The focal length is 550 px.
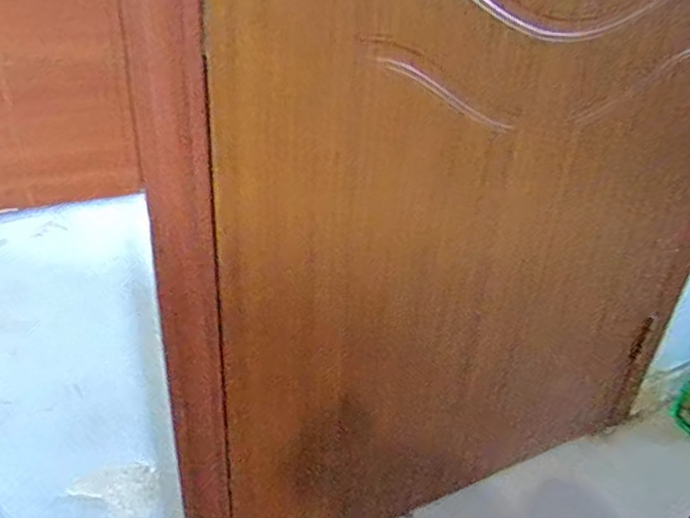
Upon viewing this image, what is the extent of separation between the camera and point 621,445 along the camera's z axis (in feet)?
3.364

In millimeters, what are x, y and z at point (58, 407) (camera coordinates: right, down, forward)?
(-280, 144, 534)

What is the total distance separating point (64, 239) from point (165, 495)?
13.96 inches

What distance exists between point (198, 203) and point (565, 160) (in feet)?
1.766

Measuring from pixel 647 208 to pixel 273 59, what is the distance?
0.717 metres

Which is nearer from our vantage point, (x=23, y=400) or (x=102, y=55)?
(x=102, y=55)

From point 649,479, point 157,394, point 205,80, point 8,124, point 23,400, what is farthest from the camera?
point 649,479

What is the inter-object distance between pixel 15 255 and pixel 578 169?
72.2 centimetres

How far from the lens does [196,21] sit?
42.4cm

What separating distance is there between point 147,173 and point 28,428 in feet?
0.932

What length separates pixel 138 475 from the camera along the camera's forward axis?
0.617 meters

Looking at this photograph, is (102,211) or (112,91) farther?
(102,211)

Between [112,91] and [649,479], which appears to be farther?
[649,479]

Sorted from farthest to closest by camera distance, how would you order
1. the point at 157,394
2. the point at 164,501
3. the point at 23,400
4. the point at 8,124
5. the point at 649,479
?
the point at 649,479 → the point at 164,501 → the point at 157,394 → the point at 23,400 → the point at 8,124

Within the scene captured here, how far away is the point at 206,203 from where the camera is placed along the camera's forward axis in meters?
0.497

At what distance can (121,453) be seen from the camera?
1.940 ft

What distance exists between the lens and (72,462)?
57.2cm

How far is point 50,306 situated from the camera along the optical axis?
1.570ft

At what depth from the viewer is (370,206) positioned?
61.0 cm

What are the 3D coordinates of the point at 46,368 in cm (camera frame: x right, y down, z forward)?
(-27.8, 10.1, 50.9)

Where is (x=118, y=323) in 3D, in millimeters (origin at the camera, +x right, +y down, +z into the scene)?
(-213, 61, 516)

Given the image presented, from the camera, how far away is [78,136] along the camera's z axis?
1.366 feet
